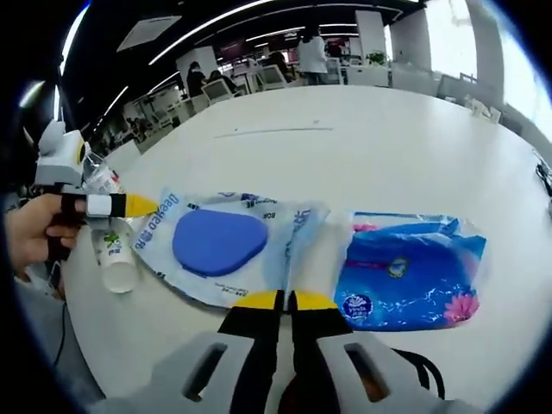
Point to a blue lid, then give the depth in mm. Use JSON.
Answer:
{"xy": [220, 247], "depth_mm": 161}

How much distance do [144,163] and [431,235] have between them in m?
0.715

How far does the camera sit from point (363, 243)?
0.349 ft

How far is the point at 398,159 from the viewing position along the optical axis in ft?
0.731

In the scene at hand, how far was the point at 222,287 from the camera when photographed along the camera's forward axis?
0.136 metres

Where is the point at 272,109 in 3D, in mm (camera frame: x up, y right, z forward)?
(314, -37, 505)

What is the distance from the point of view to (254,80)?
2.861 m

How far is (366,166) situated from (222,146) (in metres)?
0.292

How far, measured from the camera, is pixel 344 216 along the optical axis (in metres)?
0.174

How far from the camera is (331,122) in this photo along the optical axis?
34.5cm

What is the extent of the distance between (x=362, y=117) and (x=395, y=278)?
0.366 meters

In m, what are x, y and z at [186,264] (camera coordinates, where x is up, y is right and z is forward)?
(-0.053, -0.094, 0.153)

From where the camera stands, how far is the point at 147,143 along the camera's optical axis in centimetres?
356.3

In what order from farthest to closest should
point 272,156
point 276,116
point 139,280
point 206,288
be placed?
point 276,116 > point 272,156 > point 139,280 > point 206,288

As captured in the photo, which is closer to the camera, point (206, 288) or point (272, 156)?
point (206, 288)

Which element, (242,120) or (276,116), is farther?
(242,120)

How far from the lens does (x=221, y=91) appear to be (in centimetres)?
229.1

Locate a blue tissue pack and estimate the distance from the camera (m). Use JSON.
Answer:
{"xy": [409, 277], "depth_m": 0.108}

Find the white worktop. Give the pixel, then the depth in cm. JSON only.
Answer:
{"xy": [405, 147], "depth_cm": 24.1}

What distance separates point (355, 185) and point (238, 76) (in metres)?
3.669

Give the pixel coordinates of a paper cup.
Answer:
(116,257)
